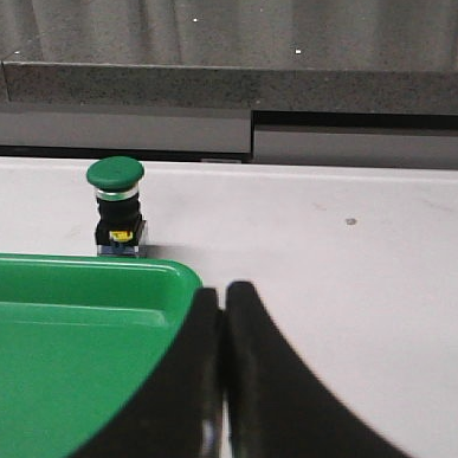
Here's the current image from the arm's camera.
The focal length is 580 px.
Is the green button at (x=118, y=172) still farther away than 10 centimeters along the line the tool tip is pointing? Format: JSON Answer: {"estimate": true}
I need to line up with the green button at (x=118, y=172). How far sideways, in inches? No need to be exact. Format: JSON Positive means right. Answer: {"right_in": -3}
